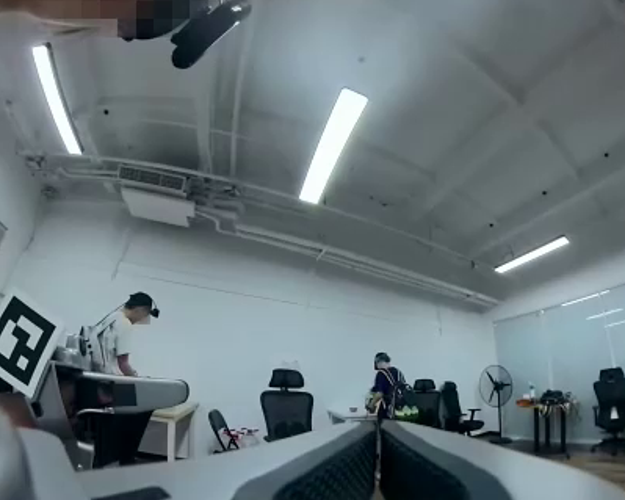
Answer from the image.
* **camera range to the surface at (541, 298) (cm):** 287
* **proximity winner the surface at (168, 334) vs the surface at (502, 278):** surface at (168, 334)
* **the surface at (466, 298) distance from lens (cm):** 374
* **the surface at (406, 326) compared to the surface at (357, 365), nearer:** surface at (357, 365)
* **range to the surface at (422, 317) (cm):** 365
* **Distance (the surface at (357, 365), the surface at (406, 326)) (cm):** 110
